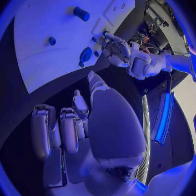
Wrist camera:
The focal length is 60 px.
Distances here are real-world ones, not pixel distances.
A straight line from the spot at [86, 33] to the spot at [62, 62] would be 111mm long.
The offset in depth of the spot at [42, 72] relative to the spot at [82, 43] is -57mm.
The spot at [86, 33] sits 159mm from the camera.
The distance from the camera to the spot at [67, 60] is 190mm.
